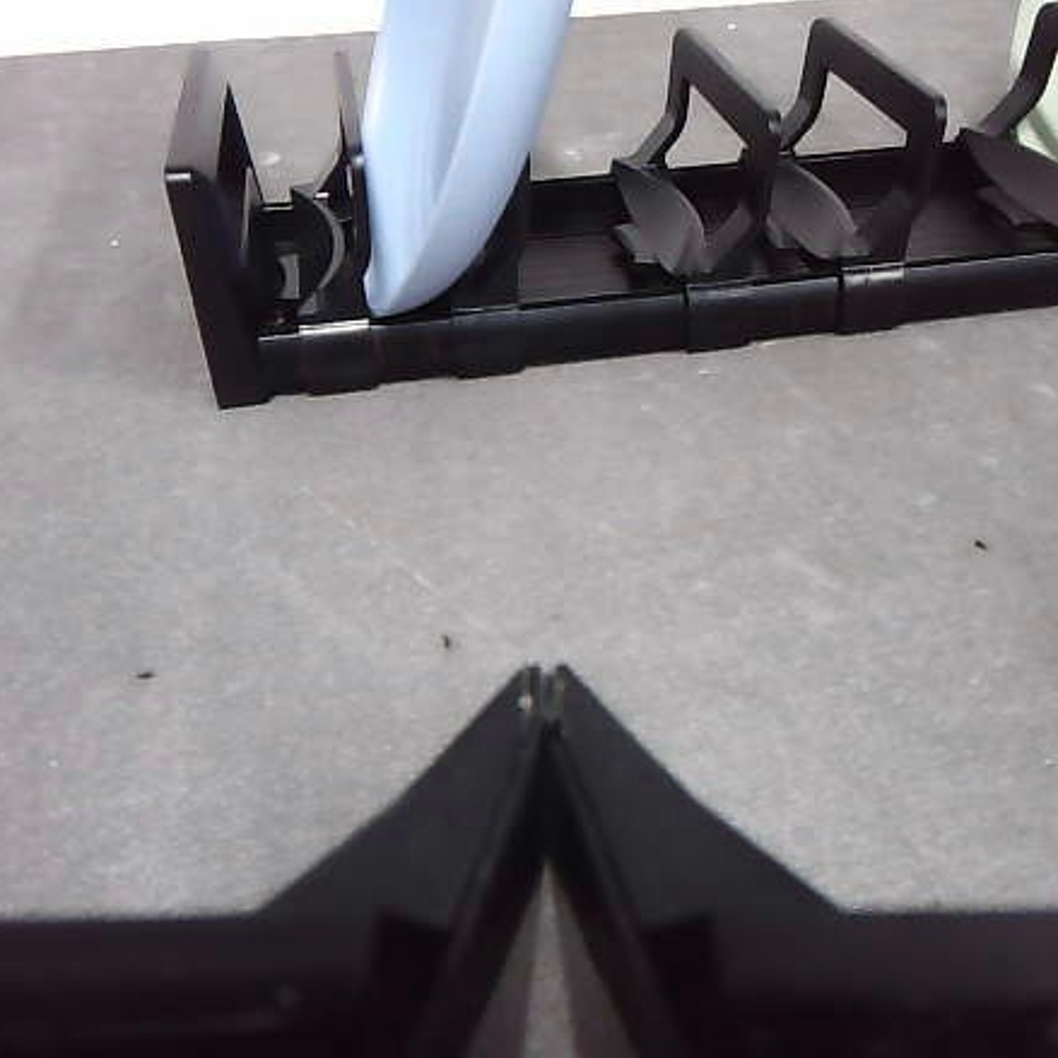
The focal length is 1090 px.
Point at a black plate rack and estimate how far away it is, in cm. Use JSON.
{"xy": [647, 256], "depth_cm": 40.8}
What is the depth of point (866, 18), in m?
0.674
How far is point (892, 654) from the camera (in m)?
0.269
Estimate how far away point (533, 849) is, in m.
0.111
